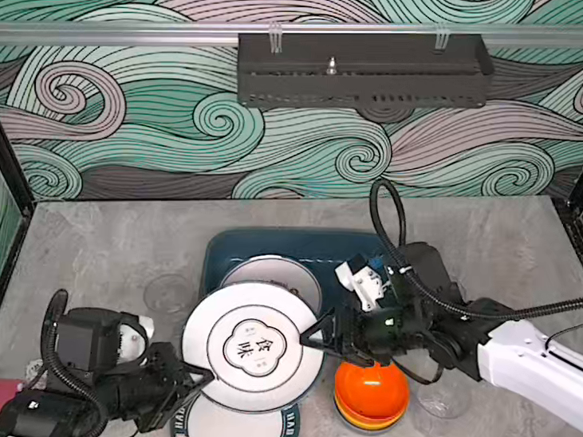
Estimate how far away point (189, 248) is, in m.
1.17
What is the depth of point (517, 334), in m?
0.59
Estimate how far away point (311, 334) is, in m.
0.79
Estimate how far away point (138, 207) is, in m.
1.25
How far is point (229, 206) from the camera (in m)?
1.25
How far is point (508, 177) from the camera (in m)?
1.26
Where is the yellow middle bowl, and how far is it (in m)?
(364, 425), 0.862 m
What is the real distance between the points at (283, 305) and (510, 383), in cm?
34.5
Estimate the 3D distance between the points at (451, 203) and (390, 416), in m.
0.58
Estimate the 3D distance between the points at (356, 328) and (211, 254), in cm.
41.3
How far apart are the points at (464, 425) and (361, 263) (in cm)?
33.9
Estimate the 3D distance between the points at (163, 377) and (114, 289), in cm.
45.8
